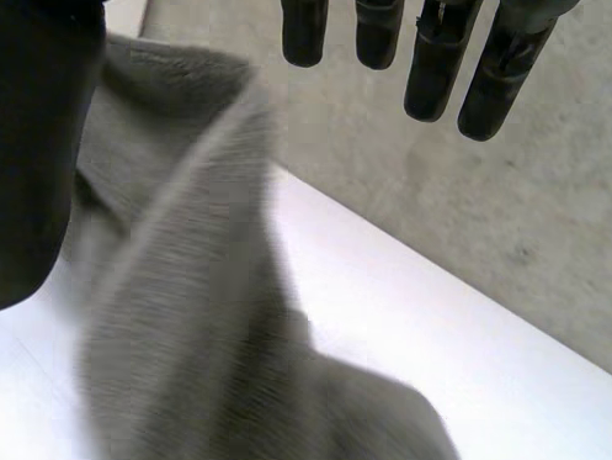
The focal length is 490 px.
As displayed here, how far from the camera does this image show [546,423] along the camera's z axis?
1.598 ft

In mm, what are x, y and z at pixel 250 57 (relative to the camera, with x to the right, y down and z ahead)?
(-93, -289, 813)

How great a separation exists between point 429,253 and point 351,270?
182 mm

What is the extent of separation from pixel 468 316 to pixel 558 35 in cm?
35.1

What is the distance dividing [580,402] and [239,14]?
2.429ft

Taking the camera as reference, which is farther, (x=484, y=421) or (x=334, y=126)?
(x=334, y=126)

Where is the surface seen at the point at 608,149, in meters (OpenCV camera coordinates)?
(0.354, -0.093, 0.580)

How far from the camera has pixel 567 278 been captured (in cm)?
62.2

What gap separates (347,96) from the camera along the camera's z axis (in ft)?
2.413

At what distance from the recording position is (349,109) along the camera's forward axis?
29.03 inches

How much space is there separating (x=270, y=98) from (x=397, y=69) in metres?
0.214

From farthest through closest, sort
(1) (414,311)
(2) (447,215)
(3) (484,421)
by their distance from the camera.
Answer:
(2) (447,215), (1) (414,311), (3) (484,421)

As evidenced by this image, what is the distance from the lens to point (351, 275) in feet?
1.843

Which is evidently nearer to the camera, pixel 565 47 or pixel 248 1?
pixel 565 47

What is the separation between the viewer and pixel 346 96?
0.737m

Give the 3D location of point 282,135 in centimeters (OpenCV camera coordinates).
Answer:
(-3.9, -15.6, 80.4)

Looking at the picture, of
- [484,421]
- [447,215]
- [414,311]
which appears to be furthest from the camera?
[447,215]

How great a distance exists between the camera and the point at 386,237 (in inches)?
28.04

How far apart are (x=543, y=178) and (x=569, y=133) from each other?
0.194ft

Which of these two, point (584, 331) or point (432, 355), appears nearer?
point (432, 355)

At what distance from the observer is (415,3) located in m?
0.664

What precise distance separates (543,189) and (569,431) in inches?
11.25

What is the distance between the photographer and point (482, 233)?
666mm
